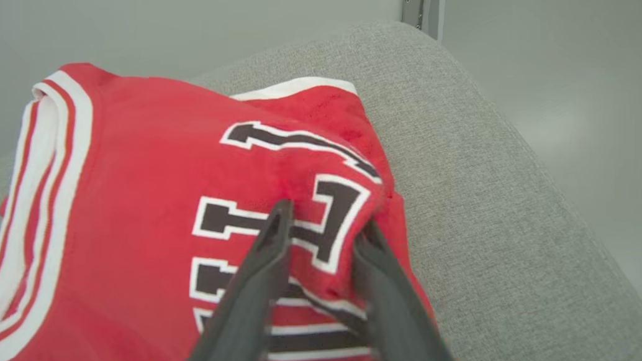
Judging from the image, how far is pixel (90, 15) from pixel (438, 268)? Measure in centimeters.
48.4 centimeters
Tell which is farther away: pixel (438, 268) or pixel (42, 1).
pixel (42, 1)
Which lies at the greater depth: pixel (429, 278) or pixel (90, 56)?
pixel (90, 56)
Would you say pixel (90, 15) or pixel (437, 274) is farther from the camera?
pixel (90, 15)
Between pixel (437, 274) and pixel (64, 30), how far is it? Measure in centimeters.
51.2 centimeters
